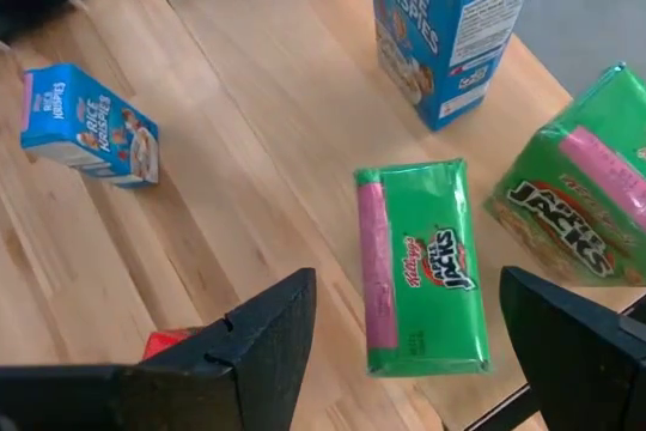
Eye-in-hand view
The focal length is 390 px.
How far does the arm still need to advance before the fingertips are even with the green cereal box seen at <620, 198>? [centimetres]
2.9cm
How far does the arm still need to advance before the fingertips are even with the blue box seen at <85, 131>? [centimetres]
24.2cm
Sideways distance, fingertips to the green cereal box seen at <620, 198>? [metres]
right: 0.072m
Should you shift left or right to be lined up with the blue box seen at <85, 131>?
left
